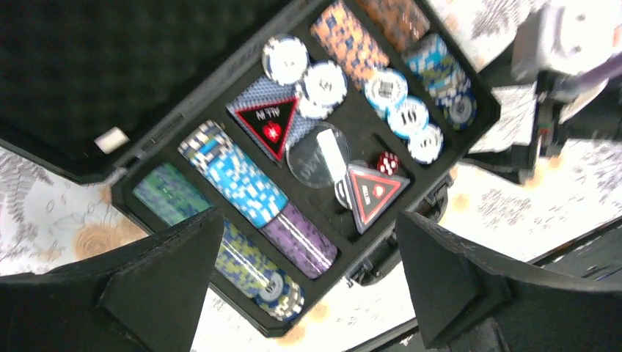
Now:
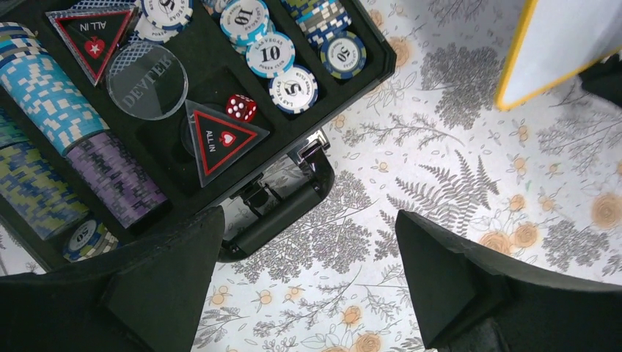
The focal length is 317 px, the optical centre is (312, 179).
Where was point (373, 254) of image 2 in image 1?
hidden
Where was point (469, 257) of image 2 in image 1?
on the gripper
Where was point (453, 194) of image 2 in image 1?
hidden
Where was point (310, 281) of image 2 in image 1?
hidden
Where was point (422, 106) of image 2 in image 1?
hidden
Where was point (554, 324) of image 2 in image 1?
on the gripper
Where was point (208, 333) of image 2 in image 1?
hidden
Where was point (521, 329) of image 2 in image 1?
on the gripper
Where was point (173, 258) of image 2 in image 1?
on the gripper
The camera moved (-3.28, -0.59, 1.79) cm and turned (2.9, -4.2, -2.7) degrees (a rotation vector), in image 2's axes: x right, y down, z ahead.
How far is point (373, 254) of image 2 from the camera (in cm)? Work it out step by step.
Same point in image 1: hidden, so can't triangulate
Estimated depth ≈ 33.2 cm
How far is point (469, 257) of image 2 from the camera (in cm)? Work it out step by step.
Same point in image 1: it moves with the camera, so can't triangulate
Estimated depth ≈ 8.7 cm
